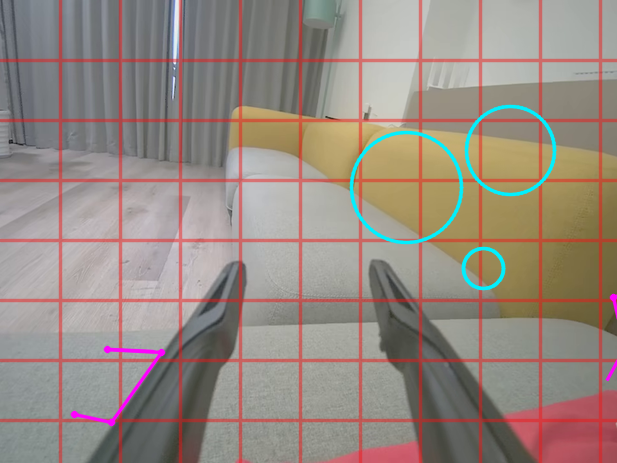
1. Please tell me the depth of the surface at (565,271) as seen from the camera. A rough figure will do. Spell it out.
sixty-six centimetres
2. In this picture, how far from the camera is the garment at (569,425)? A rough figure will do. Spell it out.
twenty-eight centimetres
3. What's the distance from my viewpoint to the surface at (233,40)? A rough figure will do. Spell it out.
three hundred sixteen centimetres
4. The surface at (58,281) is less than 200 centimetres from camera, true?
yes
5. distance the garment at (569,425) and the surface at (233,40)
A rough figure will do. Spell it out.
three hundred sixty-nine centimetres
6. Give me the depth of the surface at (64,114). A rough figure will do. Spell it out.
three hundred centimetres
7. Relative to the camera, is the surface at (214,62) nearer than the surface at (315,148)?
no
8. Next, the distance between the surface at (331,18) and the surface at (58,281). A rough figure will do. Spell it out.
two hundred ninety-one centimetres
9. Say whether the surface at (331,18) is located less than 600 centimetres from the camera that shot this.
yes
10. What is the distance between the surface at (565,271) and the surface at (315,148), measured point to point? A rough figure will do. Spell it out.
one hundred eighty-eight centimetres
